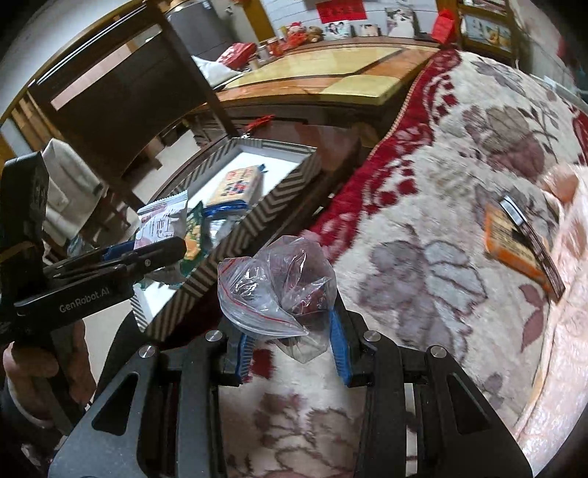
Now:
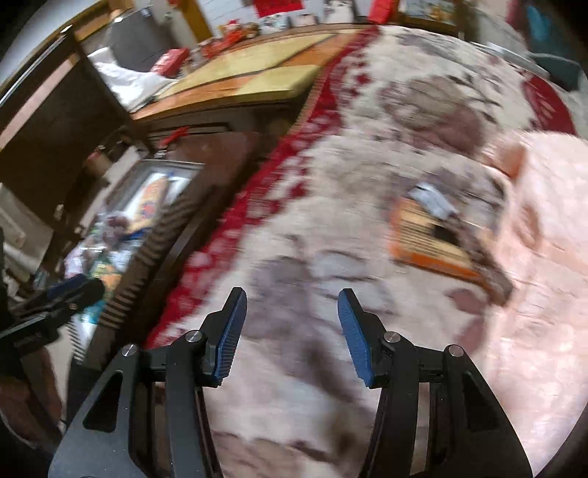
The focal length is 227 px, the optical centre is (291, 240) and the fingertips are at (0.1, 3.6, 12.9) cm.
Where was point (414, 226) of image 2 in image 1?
[503, 228]
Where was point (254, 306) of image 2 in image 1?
[376, 281]
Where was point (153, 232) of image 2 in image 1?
[264, 201]
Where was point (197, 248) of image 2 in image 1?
[307, 227]
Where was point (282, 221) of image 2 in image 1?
[396, 211]
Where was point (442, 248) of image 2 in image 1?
[522, 249]
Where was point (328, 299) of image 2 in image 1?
[440, 280]
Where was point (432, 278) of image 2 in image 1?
[511, 273]
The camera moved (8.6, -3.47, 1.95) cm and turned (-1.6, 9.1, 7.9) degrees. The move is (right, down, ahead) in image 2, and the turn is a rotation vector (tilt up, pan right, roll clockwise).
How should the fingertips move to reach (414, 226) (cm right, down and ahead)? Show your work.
Match in image 1: (503, 228)
Lens distortion: too large to triangulate
Estimated depth: about 17.6 cm
Right of the camera: about 10.7 cm
Down from the camera: about -1.2 cm
Offset = (right, down, depth) - fingertips = (10.7, -1.2, 17.6) - (0.1, 3.6, 12.9) = (10.6, -4.8, 4.7) cm
Between the fingers? no
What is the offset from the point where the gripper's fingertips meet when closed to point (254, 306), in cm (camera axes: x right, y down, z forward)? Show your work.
Match in image 1: (376, 281)
Lens distortion: too large to triangulate
Estimated depth: about 19.1 cm
Right of the camera: about -3.3 cm
Down from the camera: about 5.8 cm
Offset = (right, down, depth) - fingertips = (-3.3, 5.8, 19.1) - (0.1, 3.6, 12.9) = (-3.4, 2.2, 6.2) cm
Between the fingers? no
